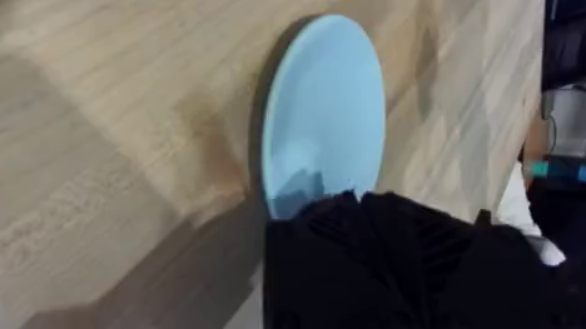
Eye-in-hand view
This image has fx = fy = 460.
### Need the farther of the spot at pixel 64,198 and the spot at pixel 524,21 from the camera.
The spot at pixel 524,21

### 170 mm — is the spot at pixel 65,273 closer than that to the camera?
Yes

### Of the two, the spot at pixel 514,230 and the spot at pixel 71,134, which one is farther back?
The spot at pixel 514,230

